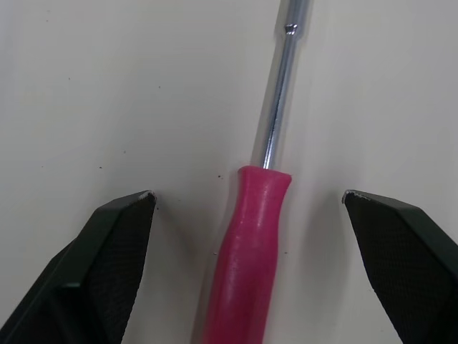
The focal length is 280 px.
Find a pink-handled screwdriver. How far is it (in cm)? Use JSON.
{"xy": [244, 277], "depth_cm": 9.0}
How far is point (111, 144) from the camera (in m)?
0.10
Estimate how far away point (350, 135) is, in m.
0.11
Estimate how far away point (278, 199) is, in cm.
9.5
